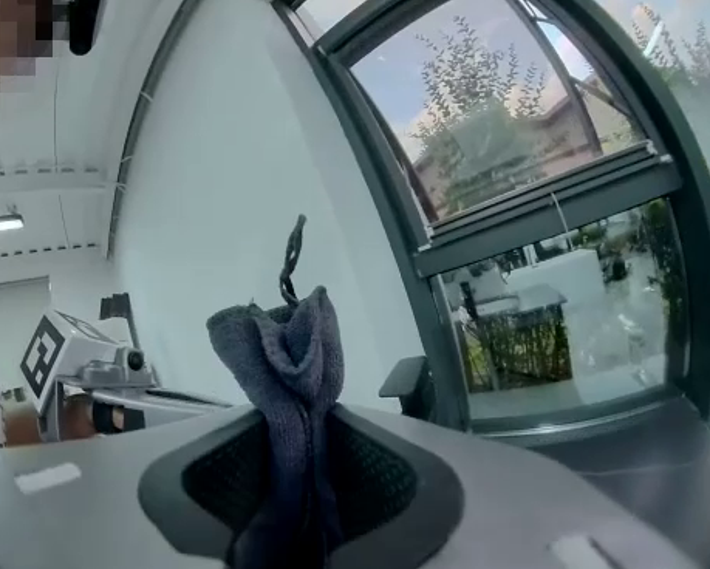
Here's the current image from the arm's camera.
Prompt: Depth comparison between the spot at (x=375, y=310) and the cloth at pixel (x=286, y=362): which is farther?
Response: The spot at (x=375, y=310).

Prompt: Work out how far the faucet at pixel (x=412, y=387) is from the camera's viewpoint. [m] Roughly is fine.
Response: 0.25 m.

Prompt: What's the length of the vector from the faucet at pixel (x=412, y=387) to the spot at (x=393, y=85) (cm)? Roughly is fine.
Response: 83 cm.

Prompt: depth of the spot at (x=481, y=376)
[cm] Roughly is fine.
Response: 75 cm.

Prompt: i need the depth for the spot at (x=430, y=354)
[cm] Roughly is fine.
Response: 58 cm.

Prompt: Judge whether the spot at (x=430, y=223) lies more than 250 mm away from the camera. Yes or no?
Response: Yes.

